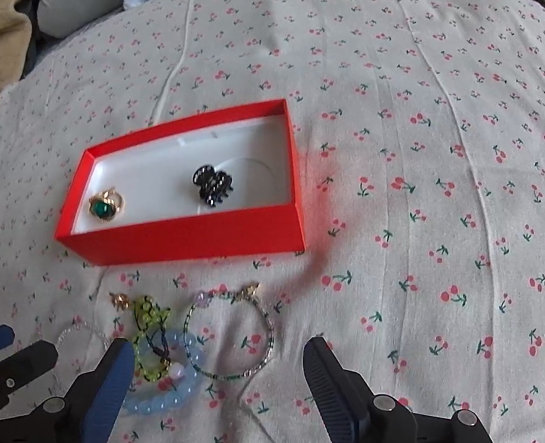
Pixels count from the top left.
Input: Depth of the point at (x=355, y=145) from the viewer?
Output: Roughly 24.0 centimeters
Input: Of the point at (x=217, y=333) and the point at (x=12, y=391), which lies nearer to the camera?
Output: The point at (x=12, y=391)
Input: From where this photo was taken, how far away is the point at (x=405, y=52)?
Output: Roughly 28.9 centimeters
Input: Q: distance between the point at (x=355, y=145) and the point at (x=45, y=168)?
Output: Roughly 38.2 centimeters
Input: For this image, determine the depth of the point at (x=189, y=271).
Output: Roughly 21.2 centimeters
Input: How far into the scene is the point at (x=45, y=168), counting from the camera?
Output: Roughly 33.0 centimeters
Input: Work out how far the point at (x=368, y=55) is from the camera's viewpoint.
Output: Roughly 29.4 centimeters
